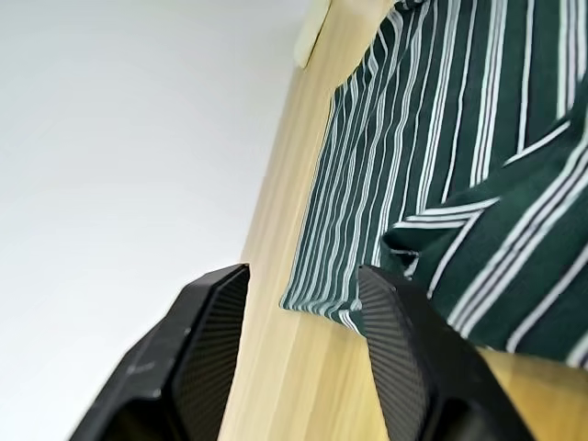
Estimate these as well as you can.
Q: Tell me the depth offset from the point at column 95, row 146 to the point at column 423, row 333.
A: about -20.4 inches
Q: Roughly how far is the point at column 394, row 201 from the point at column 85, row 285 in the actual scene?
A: about 24.3 inches
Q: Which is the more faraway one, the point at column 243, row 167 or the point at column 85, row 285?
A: the point at column 243, row 167
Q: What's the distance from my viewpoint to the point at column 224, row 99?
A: about 27.3 inches
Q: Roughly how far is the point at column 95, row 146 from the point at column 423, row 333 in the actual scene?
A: about 28.2 inches
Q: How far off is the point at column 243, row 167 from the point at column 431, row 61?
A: about 21.7 inches
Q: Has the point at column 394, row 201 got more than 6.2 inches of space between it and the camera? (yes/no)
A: yes
